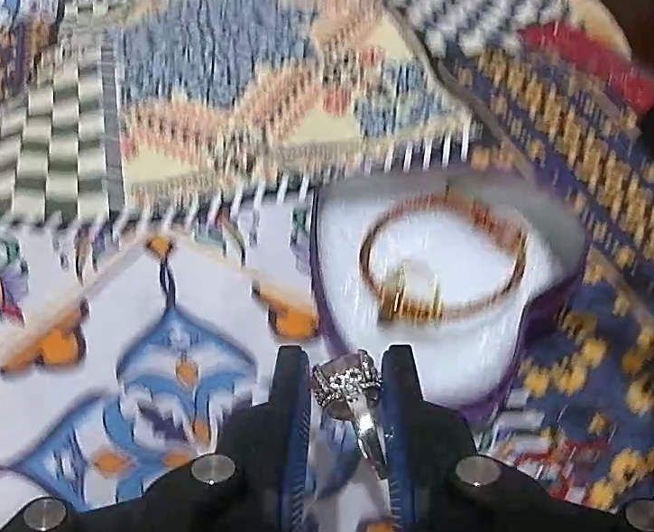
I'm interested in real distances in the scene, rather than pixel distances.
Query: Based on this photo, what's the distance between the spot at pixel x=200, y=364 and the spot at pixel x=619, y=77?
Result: 28.5 cm
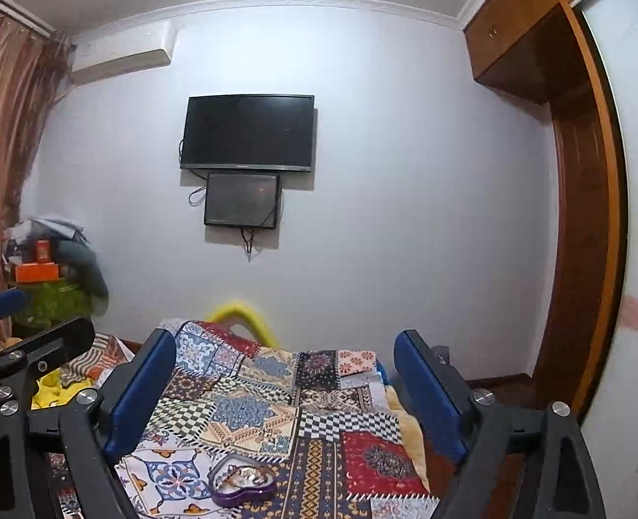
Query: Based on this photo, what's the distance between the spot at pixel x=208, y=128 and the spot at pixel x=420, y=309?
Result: 159.5 cm
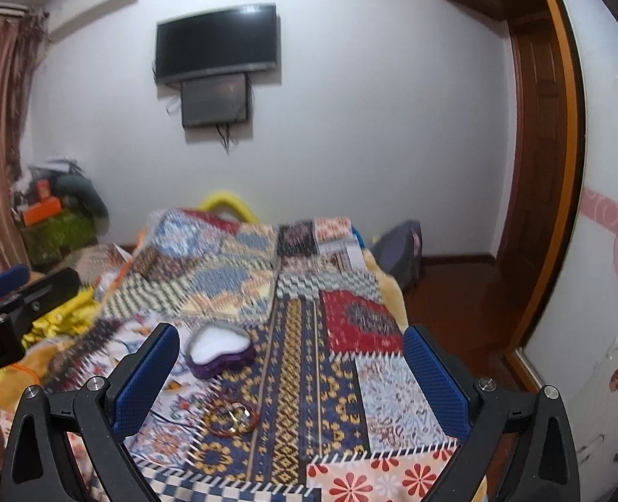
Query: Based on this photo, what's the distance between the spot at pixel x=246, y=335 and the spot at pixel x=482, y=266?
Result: 212.1 cm
